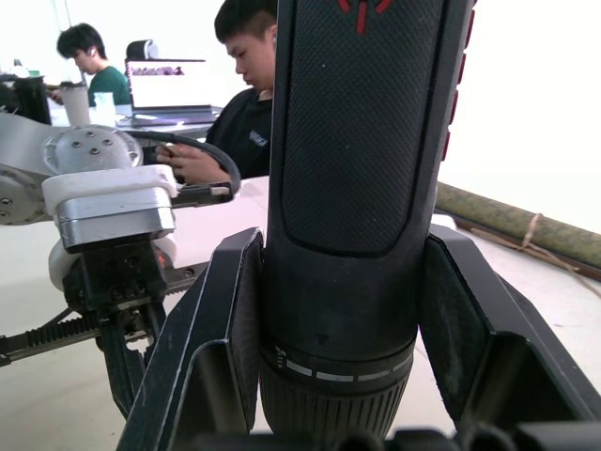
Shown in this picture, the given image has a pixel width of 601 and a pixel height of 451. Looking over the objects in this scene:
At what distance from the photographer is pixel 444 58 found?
6.5cm

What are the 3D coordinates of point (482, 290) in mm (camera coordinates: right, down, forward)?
(32, 12, 64)

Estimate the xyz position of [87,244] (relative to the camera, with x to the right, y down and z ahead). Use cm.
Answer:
(-9.1, 0.9, 15.5)

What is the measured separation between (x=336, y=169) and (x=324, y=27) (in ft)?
0.082

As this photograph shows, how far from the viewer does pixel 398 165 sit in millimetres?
70

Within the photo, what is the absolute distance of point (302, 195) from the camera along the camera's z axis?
0.241 feet

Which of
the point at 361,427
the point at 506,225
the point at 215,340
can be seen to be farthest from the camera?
the point at 506,225

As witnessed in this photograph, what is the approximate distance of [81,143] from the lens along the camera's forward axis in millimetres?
192

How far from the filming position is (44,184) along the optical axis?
155 millimetres

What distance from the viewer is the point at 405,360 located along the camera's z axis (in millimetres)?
85

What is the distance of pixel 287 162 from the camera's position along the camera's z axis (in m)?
0.074

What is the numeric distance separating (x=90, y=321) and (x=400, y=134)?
0.175 m

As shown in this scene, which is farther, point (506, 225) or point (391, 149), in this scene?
point (506, 225)

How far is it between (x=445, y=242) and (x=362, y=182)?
2.3cm

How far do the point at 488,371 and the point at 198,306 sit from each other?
0.166 ft

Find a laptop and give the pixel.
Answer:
[174, 85]

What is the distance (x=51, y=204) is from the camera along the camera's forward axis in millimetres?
153

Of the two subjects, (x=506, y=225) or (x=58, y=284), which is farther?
(x=506, y=225)
